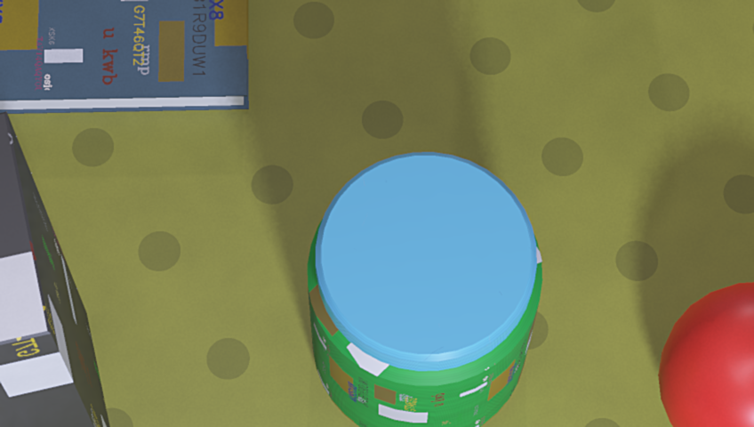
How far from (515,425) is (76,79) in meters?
0.219

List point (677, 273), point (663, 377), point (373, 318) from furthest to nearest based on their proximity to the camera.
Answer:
point (677, 273) > point (663, 377) > point (373, 318)

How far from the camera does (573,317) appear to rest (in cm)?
84.9

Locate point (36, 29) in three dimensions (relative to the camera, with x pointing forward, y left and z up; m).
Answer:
(0.874, 0.135, 0.073)

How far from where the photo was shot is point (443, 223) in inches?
29.41

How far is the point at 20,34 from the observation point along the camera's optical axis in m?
0.873

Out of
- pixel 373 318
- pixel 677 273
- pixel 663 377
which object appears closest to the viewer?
pixel 373 318

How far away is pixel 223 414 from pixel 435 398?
10.7cm

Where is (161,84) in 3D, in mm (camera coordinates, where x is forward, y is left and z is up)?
(866, 85, 50)

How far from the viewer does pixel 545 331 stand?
847mm

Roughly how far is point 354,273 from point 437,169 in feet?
0.154

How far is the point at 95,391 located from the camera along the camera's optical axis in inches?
31.09

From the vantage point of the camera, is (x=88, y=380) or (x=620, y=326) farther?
(x=620, y=326)

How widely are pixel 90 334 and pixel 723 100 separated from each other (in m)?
0.267

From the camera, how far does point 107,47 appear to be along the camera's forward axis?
2.859ft

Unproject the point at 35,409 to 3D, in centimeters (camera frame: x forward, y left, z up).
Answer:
(70.2, 10.9, -6.2)

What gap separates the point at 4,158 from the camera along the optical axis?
2.143 feet

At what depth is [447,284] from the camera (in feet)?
2.427

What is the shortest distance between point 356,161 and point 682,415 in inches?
6.66

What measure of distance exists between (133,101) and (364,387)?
0.564ft

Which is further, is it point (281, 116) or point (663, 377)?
point (281, 116)

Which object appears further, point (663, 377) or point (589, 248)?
point (589, 248)

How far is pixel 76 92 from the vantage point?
865 millimetres
